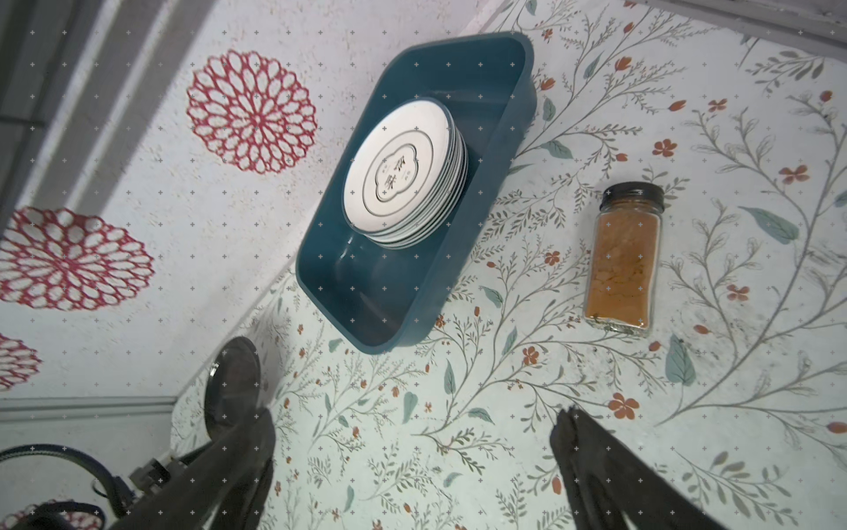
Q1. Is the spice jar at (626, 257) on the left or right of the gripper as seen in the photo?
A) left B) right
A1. B) right

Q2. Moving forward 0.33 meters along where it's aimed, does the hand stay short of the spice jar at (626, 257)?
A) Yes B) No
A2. B) No

